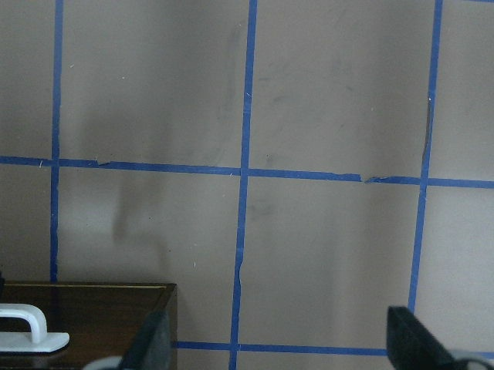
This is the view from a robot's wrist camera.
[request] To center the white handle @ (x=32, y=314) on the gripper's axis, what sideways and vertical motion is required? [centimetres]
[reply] 20.3 cm to the left / 7.0 cm down
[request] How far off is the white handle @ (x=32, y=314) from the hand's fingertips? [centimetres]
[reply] about 25.8 cm
